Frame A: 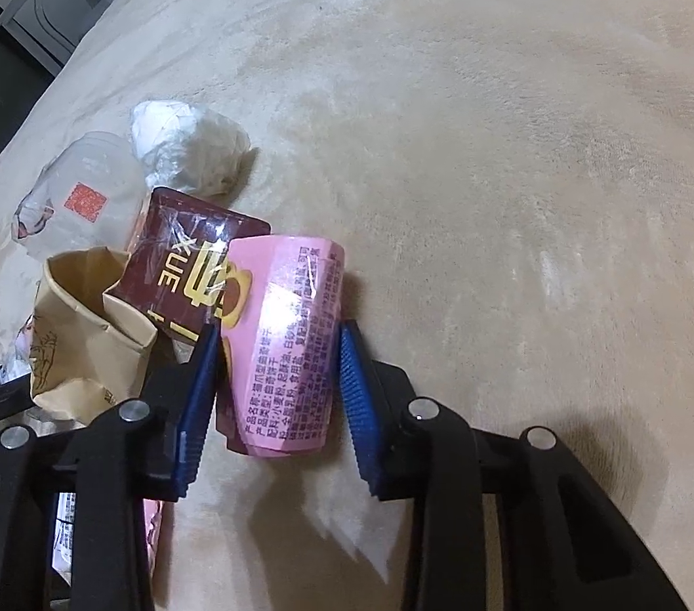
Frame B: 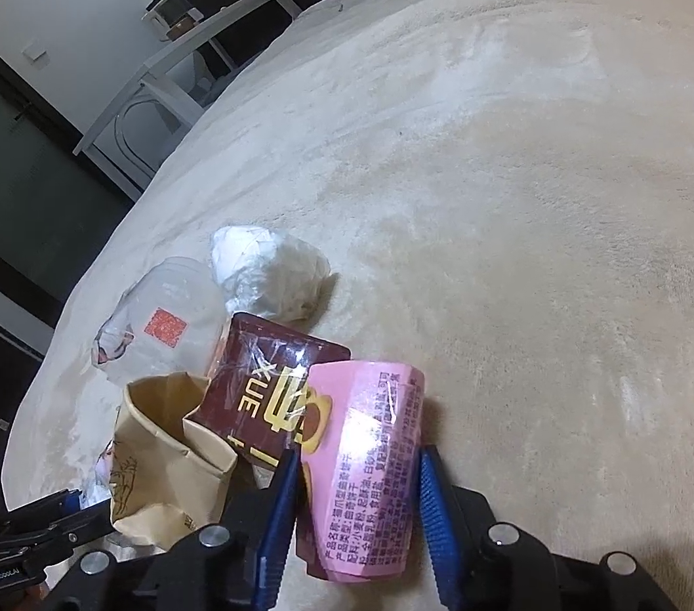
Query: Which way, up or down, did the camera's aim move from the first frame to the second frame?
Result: up
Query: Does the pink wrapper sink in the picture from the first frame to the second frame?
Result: yes
